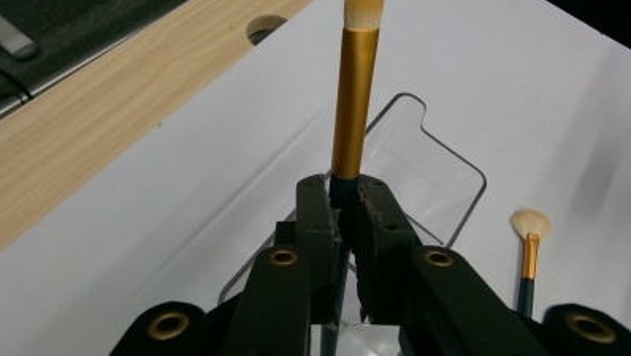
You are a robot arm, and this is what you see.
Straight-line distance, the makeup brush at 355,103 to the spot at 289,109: 8 in.
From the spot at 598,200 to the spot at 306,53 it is 11 in.
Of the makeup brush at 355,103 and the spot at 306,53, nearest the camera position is the makeup brush at 355,103.
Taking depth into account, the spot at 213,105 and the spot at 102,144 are 4 in apart.
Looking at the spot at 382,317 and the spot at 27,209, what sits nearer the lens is the spot at 382,317.
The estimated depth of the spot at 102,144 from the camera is 10 in.
